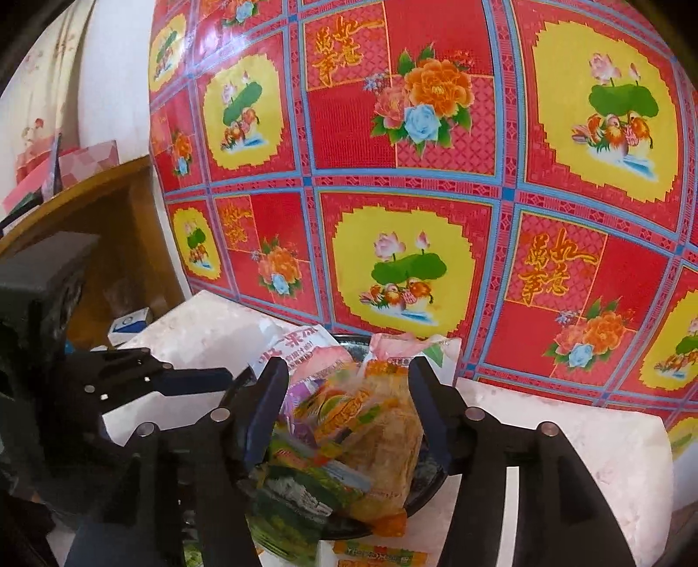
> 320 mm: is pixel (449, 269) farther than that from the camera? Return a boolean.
False
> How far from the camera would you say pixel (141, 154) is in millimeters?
289 mm.
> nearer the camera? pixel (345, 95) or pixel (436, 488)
Pixel (436, 488).
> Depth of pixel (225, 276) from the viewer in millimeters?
330 mm.
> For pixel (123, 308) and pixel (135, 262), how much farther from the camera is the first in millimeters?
131 mm.
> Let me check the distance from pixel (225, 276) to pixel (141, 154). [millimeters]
267 mm.
